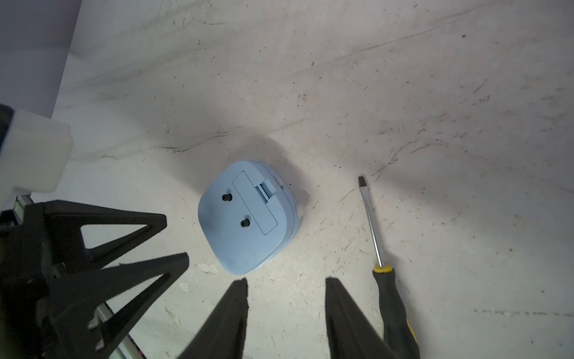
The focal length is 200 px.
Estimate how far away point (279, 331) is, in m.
0.21
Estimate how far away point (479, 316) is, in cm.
15.2
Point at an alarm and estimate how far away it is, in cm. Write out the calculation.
Pixel: (244, 230)
Edges: (220, 173), (274, 256)
Span in pixels = sqrt((274 - 220)^2 + (256 - 173)^2) = 99 px
True span: about 9.1 cm
Distance = focal length * true span / span in pixels = 200 * 9.1 / 99 = 18.4 cm
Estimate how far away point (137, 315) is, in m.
0.14
